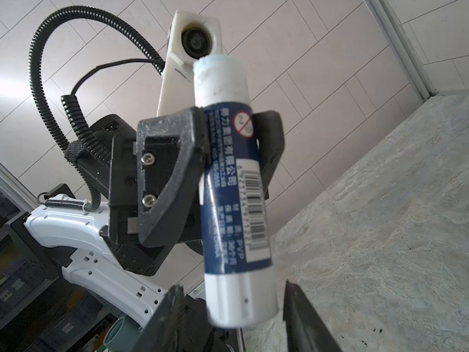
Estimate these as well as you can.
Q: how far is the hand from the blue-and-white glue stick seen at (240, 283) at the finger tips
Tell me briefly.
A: Approximately 19 mm.
